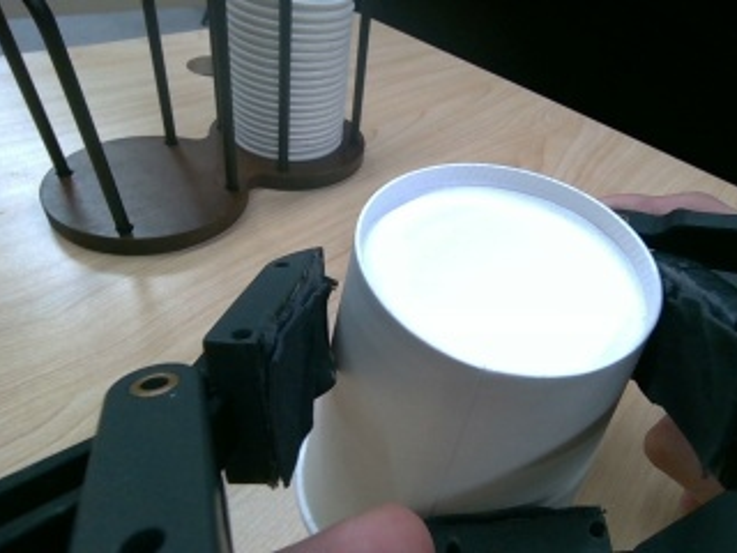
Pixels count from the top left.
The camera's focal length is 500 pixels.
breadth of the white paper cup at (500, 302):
5.1 cm
